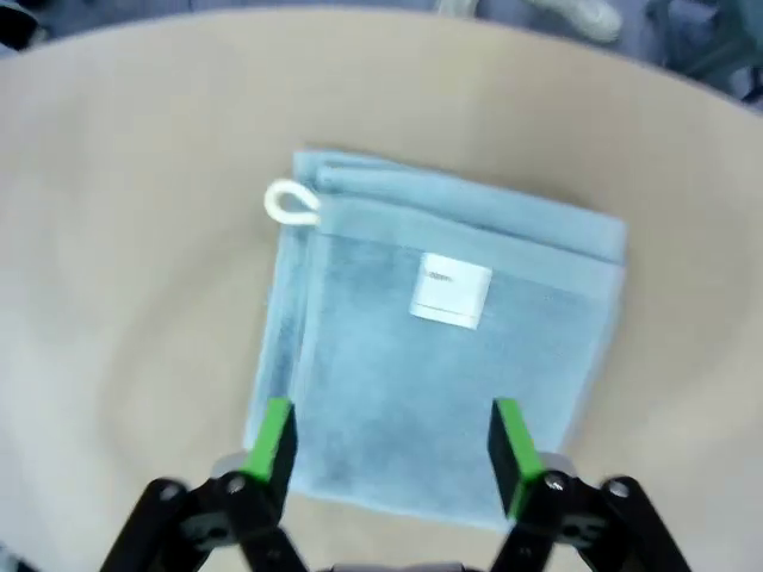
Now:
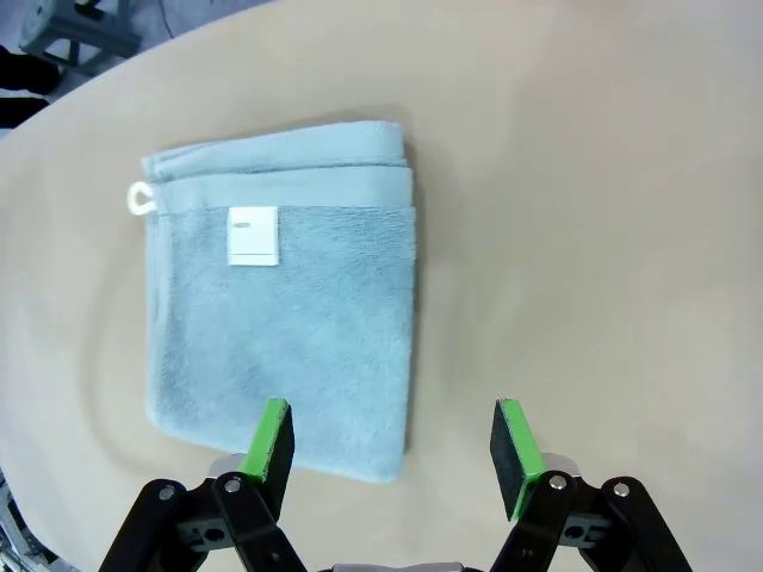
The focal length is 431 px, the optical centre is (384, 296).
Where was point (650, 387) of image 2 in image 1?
[719, 465]
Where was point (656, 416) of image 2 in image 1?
[716, 486]
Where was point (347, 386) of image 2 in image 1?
hidden
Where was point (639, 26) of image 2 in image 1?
out of view
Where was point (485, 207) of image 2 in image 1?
[660, 313]
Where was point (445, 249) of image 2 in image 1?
[622, 342]
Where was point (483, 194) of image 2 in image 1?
[662, 302]
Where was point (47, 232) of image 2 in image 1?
[95, 197]
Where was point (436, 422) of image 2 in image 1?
hidden
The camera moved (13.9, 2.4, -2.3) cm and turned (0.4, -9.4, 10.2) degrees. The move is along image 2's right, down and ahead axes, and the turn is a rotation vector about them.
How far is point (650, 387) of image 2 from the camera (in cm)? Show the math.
Match in image 1: (719, 465)
Lens distortion: too large to triangulate
Depth by eye: about 19.7 cm
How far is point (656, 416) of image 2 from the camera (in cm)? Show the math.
Match in image 1: (716, 486)
Lens distortion: too large to triangulate
Depth by eye: about 19.8 cm
